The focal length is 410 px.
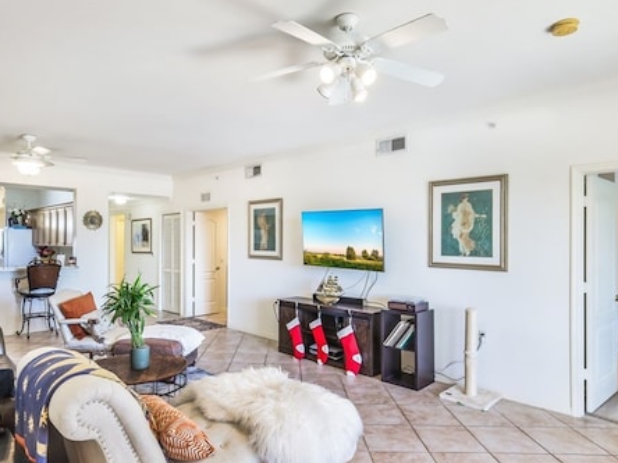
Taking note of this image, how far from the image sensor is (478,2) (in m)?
2.20

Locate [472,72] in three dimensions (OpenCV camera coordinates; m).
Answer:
(1.16, -1.14, 3.10)

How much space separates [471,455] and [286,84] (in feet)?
9.53

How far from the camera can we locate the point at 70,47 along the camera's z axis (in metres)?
2.48

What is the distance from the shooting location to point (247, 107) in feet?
12.2

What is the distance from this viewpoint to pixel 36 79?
294cm

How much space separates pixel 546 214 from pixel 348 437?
2541mm

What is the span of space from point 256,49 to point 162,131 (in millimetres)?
2214

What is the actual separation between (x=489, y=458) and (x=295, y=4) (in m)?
2.94

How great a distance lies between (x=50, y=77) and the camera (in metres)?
2.90

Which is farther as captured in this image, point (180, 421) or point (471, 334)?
point (471, 334)

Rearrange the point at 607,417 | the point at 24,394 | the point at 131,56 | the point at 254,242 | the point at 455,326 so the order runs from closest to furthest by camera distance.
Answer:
the point at 24,394, the point at 131,56, the point at 607,417, the point at 455,326, the point at 254,242

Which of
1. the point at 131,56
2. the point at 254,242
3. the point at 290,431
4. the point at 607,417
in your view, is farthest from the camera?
the point at 254,242

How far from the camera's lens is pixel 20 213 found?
6.97m

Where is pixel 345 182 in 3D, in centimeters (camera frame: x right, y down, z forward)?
(42, -57, 497)

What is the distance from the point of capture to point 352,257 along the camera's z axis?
465 centimetres

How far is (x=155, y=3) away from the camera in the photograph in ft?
6.78

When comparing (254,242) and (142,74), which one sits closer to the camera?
(142,74)

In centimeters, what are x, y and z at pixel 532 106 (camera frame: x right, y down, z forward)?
(185, -105, 364)

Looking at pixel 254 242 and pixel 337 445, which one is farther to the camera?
pixel 254 242

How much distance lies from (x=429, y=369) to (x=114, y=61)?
3767 millimetres

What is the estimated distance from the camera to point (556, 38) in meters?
2.61

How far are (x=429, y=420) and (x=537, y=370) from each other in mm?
1101
